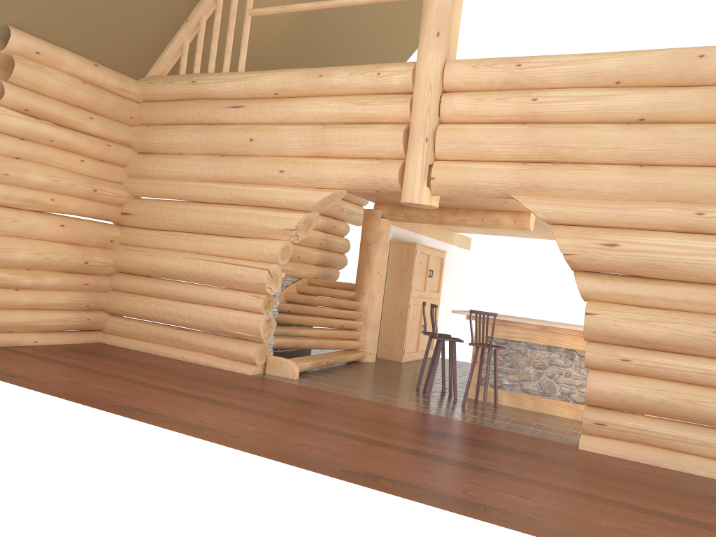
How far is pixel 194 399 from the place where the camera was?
6908 mm

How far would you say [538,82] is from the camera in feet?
24.4

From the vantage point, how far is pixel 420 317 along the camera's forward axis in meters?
13.0

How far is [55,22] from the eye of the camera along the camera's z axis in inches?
344

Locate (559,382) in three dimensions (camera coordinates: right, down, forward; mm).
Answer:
(2801, 1583, 8639)

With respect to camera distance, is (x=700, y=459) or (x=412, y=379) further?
(x=412, y=379)

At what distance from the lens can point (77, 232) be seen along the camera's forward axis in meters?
9.64

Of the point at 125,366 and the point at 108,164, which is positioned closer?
the point at 125,366

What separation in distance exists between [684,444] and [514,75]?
4.55 meters

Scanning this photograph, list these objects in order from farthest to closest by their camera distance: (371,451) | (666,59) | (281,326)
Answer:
(281,326) > (666,59) > (371,451)

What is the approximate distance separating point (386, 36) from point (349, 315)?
6376 millimetres

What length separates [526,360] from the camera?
29.2 ft

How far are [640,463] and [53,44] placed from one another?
9.36 m

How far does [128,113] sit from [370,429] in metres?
6.80

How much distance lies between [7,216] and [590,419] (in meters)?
8.03

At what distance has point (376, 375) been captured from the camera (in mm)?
10226

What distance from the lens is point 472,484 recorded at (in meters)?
5.08

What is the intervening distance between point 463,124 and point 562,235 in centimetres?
193

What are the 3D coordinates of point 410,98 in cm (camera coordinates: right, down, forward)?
(68, -223, 814)

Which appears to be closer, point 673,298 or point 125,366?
point 673,298

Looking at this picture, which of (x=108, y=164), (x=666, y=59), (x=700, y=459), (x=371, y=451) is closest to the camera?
(x=371, y=451)

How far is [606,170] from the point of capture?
696 cm

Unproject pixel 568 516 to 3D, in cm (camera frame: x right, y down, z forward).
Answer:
(155, 183, 459)
